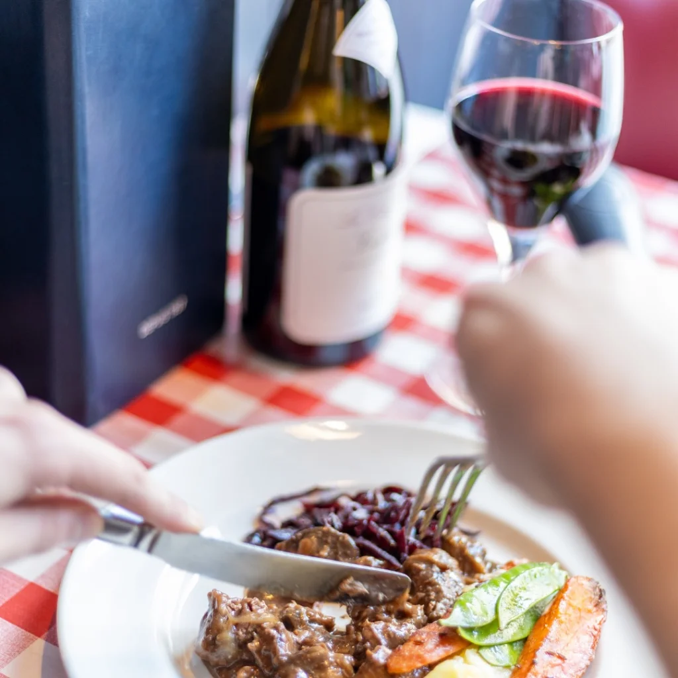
For my lab report, what is the width of the red wine in glass at x=531, y=144?

70 mm

Can I get the width of the silver fork at x=454, y=488?

23 mm

Estimate the silver table knife at x=258, y=566's real width, not how big it looks in the image.

17 mm

